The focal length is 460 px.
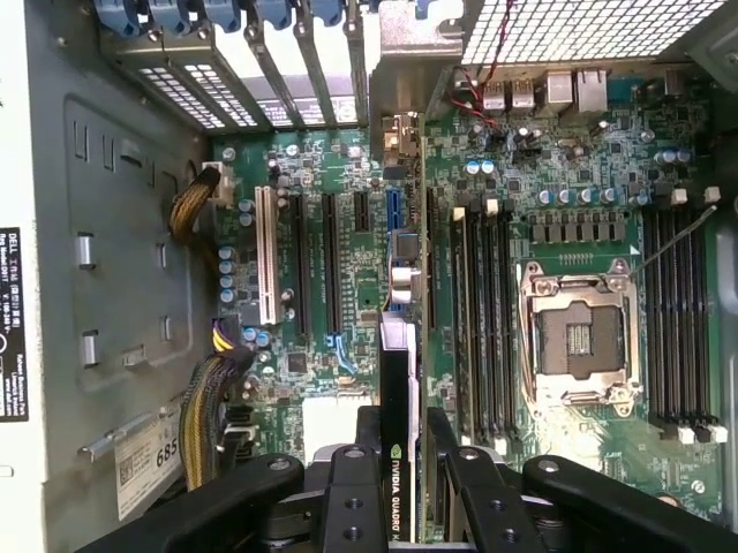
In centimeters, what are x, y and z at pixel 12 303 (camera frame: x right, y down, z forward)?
(-11.9, 0.7, 15.0)

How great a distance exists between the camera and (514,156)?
0.29 m

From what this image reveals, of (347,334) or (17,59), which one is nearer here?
(17,59)

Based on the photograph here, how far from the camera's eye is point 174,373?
244mm

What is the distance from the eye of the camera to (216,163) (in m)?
0.27

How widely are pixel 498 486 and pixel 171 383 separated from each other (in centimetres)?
19.7

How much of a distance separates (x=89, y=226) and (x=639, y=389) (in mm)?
317

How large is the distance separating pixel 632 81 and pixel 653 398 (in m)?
0.20

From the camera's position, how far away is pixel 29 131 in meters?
0.15

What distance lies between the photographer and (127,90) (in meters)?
0.21

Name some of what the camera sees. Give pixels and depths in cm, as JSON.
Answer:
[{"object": "empty CPU socket", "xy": [572, 341], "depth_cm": 29.0}, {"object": "gpu", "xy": [398, 380], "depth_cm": 14.4}]

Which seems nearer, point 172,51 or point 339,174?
point 172,51

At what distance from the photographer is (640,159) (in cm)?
28.9

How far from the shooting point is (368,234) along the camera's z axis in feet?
0.95

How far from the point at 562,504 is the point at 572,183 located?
0.24m

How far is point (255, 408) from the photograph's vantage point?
296 mm

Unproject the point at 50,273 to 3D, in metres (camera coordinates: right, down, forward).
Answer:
(-0.111, -0.003, 0.156)

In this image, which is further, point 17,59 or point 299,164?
point 299,164
